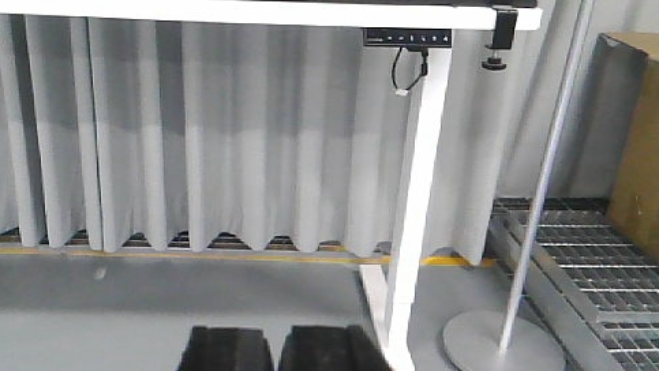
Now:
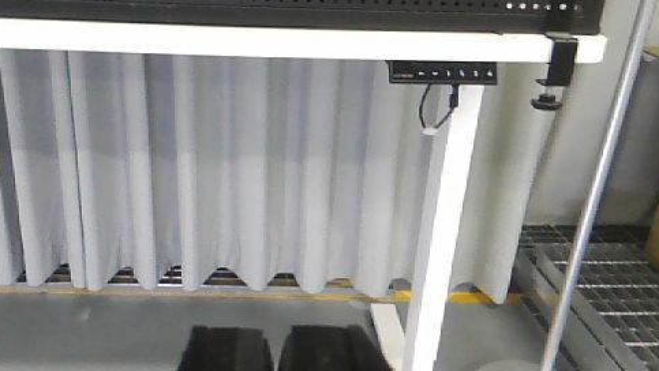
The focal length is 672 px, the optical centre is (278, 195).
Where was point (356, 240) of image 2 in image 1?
[346, 208]
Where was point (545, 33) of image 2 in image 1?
[491, 6]
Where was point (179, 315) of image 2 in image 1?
[186, 274]
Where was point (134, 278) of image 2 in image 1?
[146, 242]
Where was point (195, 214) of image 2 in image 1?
[201, 183]
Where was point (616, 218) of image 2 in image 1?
[585, 193]
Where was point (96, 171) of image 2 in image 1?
[112, 142]
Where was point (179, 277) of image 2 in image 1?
[186, 241]
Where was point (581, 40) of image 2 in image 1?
[521, 11]
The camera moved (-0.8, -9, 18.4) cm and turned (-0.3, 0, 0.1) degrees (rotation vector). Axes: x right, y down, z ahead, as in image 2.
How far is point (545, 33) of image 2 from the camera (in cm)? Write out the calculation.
In image 1: (491, 6)
Lens distortion: small
Corrected for the turn = (491, 6) rotated by (0.3, 0, -0.1) degrees = (491, 2)
Parallax in x = 491 - 545 = -54 px
Pixels from centre = 491 - 278 = 213 px
Depth = (focal length · move right - pixels from centre · move ahead) / parallax = (672 · (-0.8) - 213 · 18.4) / (-54) = (-537.6 - 3919.2) / (-54) = -4456.8 / (-54) = 82.5 cm
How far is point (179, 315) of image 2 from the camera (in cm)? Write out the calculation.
In image 1: (186, 274)
Lens distortion: small
Corrected for the turn = (186, 274) rotated by (0.3, 0, -0.1) degrees = (186, 271)
Parallax in y = 271 - 315 = -44 px
Pixels from centre = 271 - 195 = 76 px
Depth = (focal length · move down - pixels from centre · move ahead) / parallax = (672 · (-9) - 76 · 18.4) / (-44) = (-6048 - 1398.4) / (-44) = -7446.4 / (-44) = 169.2 cm
